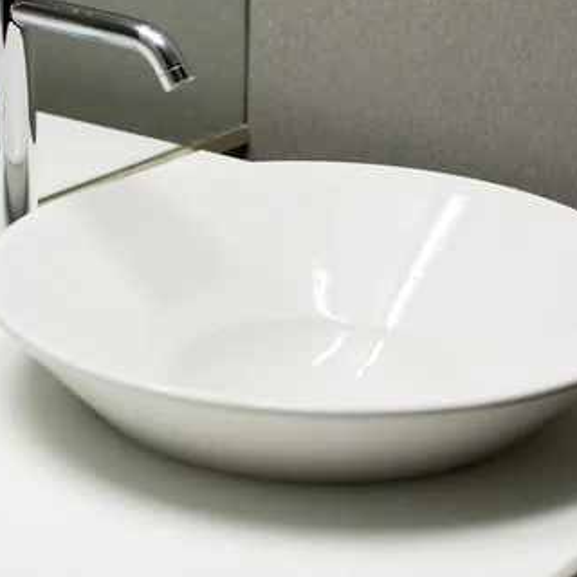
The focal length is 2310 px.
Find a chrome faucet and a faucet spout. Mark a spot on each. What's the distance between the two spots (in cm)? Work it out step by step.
Chrome faucet: pixel (13, 54), depth: about 156.6 cm
Faucet spout: pixel (107, 33), depth: about 147.5 cm
Difference in the image plane: about 6.6 cm
Depth difference = 156.6 - 147.5 = 9.1 cm
Total distance = sqrt(difference in the image plane^2 + depth difference^2) = sqrt(6.6^2 + 9.1^2) = 11.2 cm
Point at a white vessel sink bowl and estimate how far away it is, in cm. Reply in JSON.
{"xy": [321, 311], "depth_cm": 156.3}
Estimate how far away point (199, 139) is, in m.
1.947
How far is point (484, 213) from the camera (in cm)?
158.7
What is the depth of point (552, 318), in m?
1.472
